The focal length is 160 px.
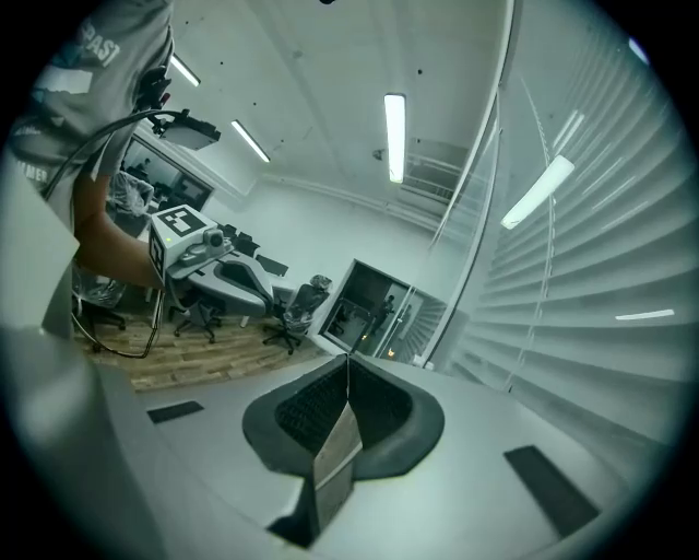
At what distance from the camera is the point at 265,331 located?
246.2cm

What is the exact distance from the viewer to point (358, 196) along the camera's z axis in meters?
3.061

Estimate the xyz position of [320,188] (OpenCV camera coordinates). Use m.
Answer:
(-0.649, -2.002, 3.425)

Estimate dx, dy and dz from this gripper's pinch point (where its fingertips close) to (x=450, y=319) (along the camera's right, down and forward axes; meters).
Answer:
(0.192, 0.025, 0.162)

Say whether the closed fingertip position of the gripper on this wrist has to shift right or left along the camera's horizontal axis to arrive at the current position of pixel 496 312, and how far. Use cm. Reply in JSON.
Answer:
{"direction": "right", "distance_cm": 21.1}

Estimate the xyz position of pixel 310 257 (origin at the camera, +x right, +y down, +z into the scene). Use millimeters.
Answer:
(-839, -431, 3504)

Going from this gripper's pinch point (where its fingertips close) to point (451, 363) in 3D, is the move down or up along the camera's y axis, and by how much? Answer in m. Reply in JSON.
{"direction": "down", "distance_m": 0.090}

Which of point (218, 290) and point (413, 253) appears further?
point (413, 253)

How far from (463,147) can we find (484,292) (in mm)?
2800

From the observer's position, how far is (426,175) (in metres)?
2.214

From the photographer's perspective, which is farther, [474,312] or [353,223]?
[353,223]

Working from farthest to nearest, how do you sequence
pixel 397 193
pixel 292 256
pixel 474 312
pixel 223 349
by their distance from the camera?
pixel 292 256 > pixel 397 193 > pixel 223 349 > pixel 474 312

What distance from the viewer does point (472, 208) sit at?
1.939 ft

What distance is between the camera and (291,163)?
376.4 centimetres

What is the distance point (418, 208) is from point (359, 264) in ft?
5.042

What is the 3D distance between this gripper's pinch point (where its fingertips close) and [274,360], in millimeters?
2302

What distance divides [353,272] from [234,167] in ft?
14.442

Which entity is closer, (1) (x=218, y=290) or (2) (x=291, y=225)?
(1) (x=218, y=290)

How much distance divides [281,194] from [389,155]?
338.3 cm

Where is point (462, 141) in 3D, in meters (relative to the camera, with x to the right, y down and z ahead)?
(1.603, -1.924, 1.656)

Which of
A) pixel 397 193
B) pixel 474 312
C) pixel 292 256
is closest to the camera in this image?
pixel 474 312

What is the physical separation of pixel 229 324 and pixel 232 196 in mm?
3995

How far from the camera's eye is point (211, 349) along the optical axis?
4.606ft

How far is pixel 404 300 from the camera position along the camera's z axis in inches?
109.36

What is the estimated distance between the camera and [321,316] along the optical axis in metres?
3.185

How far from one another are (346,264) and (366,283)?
0.554 m

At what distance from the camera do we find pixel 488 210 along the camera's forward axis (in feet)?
0.913
